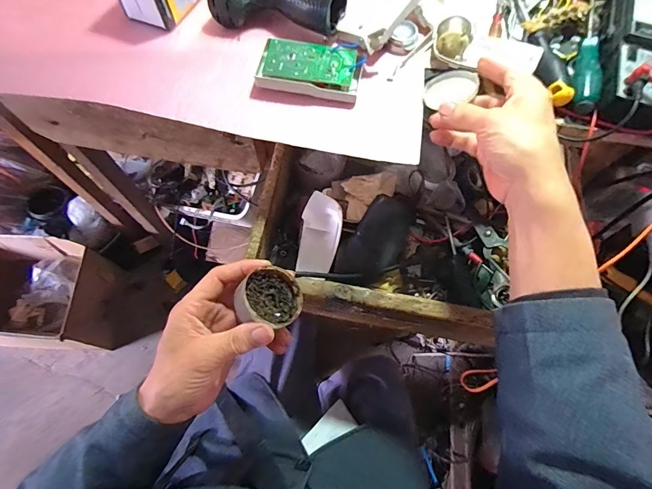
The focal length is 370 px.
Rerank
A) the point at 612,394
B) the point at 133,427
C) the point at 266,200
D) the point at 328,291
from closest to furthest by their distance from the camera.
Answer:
1. the point at 612,394
2. the point at 133,427
3. the point at 328,291
4. the point at 266,200

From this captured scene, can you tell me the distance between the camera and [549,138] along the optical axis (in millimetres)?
304

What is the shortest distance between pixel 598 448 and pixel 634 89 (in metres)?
0.32

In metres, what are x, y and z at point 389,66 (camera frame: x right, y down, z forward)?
(0.073, -0.207, 0.427)

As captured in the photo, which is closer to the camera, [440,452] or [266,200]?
[266,200]

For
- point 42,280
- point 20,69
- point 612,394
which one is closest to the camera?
point 612,394

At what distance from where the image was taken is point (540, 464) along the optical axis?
0.27m

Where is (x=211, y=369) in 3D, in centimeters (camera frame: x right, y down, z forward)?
(-9.3, 10.0, 29.2)

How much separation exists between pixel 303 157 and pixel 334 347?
76.6 centimetres

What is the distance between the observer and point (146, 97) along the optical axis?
1.279 ft

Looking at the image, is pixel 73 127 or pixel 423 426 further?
pixel 423 426

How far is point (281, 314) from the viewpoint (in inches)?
12.62

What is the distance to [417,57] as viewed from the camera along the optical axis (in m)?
0.43

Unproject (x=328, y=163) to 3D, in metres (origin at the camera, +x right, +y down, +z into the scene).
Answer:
(0.002, -0.116, 0.524)

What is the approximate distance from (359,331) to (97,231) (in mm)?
854

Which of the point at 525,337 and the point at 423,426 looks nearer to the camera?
the point at 525,337

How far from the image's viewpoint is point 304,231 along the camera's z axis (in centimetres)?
48.4

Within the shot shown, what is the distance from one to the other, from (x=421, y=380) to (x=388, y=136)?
0.86m

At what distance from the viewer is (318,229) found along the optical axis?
48.6cm

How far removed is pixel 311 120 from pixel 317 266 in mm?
186

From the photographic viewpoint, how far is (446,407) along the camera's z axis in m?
1.00

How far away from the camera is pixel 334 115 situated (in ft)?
1.33

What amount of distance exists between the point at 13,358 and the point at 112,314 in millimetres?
292
